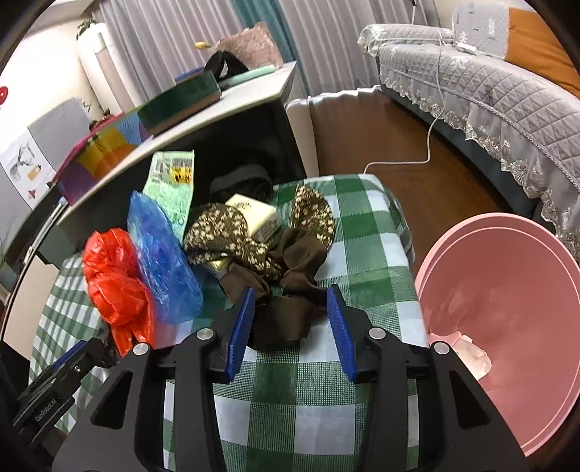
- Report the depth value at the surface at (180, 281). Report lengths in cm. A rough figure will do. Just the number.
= 13
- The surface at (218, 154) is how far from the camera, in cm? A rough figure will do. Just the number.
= 22
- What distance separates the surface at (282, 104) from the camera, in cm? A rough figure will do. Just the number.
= 18
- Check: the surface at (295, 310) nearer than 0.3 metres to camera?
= yes
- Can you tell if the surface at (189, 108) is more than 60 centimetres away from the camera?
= no
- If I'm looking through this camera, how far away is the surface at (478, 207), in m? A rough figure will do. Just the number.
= 0.47
